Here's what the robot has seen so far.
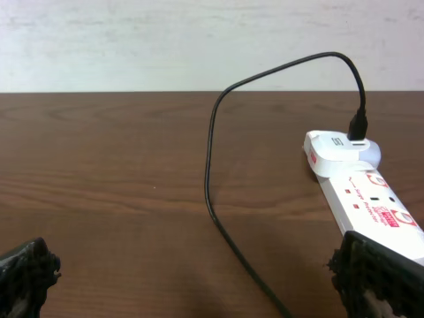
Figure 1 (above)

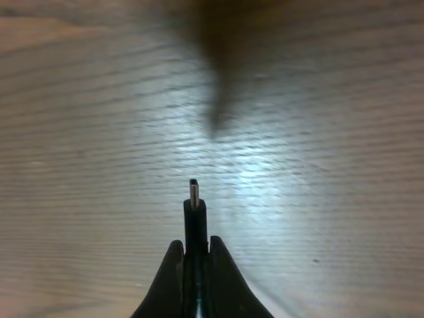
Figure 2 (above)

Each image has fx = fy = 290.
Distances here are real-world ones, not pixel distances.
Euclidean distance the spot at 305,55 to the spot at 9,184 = 15.6 centimeters
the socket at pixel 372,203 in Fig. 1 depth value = 29.9 centimeters
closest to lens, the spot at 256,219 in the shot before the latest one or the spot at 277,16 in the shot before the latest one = The spot at 256,219 in the shot before the latest one
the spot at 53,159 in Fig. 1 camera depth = 40.5 centimeters
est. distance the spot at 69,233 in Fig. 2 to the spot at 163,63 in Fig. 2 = 12.2 centimeters
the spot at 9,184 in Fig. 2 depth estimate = 14.5 centimeters
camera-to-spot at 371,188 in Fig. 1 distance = 31.6 centimeters
